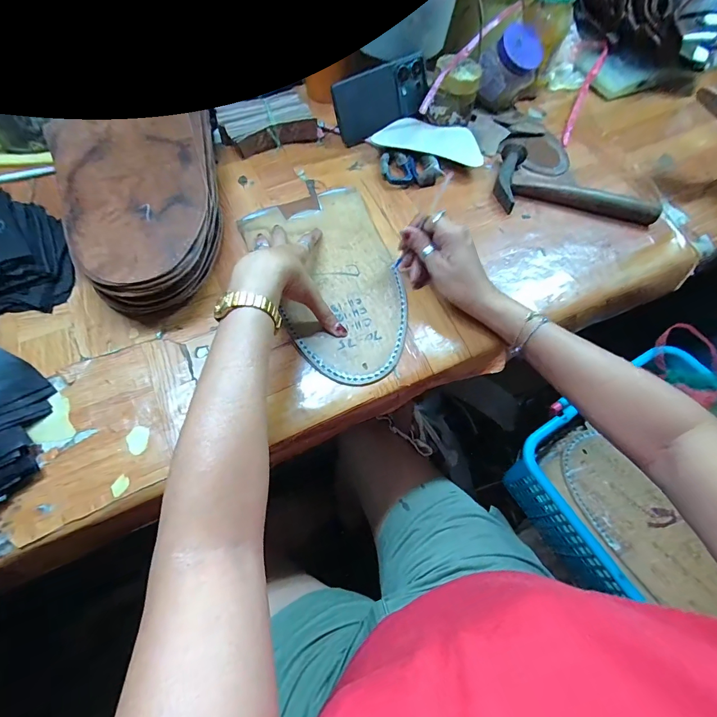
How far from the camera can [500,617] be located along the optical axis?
0.245m

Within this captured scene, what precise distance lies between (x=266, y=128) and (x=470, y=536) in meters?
0.634

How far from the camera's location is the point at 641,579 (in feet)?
1.490

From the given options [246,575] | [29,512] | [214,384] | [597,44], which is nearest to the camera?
[246,575]

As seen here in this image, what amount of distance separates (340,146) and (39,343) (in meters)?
0.482

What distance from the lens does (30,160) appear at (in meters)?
0.554

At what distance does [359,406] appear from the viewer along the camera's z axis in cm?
40.2

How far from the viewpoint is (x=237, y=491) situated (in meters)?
0.259

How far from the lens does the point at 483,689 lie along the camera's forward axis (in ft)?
0.684

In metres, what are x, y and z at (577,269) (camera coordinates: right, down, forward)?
(0.278, -0.112, 0.476)

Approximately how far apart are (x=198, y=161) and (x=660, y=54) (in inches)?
30.10

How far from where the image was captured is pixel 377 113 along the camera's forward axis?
22.71 inches

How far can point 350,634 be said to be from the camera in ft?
1.466

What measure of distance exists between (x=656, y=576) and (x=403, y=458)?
0.341 meters

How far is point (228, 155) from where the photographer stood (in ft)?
1.870

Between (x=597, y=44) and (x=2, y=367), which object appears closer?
(x=2, y=367)

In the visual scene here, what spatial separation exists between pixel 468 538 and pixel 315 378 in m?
0.294

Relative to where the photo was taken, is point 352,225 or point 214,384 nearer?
point 214,384

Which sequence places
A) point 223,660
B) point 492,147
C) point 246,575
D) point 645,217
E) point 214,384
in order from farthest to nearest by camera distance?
1. point 492,147
2. point 645,217
3. point 214,384
4. point 246,575
5. point 223,660

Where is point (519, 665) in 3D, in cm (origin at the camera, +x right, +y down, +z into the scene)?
(9.0, 17.2, 21.1)

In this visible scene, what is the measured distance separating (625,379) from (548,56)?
56.6 centimetres

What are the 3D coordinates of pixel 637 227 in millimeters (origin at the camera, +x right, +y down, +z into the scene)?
(374, -175, 503)

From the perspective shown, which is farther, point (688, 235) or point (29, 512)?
point (688, 235)
